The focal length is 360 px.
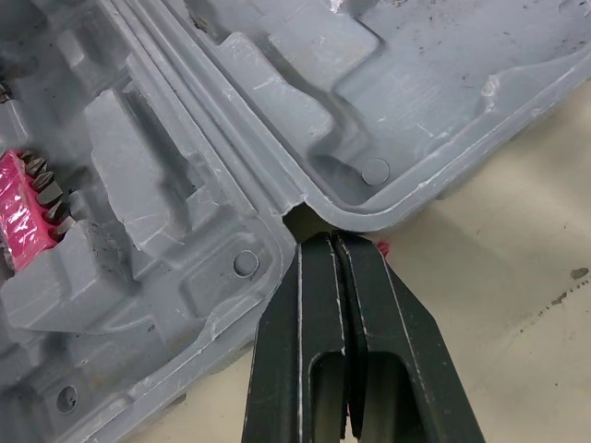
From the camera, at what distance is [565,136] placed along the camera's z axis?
9.3cm

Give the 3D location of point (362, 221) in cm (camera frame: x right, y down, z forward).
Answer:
(1.5, 0.0, 8.0)

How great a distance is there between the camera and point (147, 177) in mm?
112

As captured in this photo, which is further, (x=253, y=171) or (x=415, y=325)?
(x=253, y=171)

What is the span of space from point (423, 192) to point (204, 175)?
63 mm

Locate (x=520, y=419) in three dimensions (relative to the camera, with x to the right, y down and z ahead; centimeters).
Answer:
(5.5, 4.9, 8.7)

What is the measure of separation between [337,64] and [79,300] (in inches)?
4.24

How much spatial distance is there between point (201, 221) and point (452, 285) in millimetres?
74

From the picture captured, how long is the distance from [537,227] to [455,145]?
3.8 cm

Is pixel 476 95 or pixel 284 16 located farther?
pixel 284 16

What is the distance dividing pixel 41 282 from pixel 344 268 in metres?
0.095

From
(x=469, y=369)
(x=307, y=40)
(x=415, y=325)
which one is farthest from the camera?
(x=307, y=40)

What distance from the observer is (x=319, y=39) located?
0.387 feet

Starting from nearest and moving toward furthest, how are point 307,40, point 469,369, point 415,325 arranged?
point 415,325, point 469,369, point 307,40

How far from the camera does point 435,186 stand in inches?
3.16

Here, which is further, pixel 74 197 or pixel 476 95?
pixel 74 197

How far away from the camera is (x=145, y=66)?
120 millimetres

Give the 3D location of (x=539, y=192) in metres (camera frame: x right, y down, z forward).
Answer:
(0.066, -0.008, 0.098)

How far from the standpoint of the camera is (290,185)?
0.090m

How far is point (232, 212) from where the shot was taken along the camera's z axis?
0.107m

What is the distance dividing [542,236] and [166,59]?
0.124 meters

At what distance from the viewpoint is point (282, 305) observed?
0.221 ft

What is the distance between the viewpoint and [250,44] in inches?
4.42
